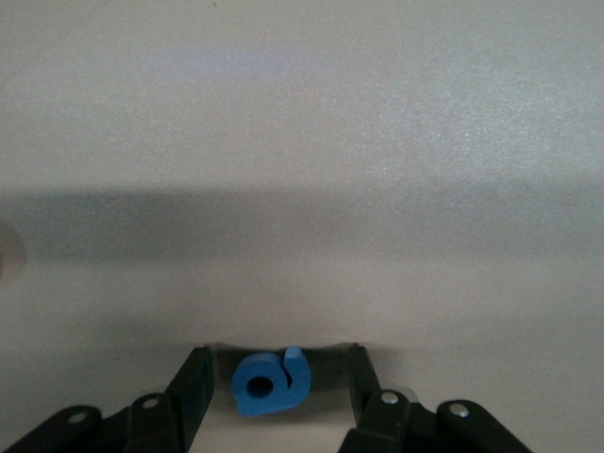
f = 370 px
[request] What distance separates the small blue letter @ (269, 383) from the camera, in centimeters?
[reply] Around 15.6 cm
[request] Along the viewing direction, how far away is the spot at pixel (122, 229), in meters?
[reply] Around 0.152 m
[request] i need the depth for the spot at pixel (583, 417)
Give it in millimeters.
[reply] Around 158 mm
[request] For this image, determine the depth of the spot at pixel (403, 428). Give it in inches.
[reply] Around 3.9 in
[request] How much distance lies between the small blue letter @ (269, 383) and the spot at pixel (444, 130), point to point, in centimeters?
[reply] Around 12.7 cm
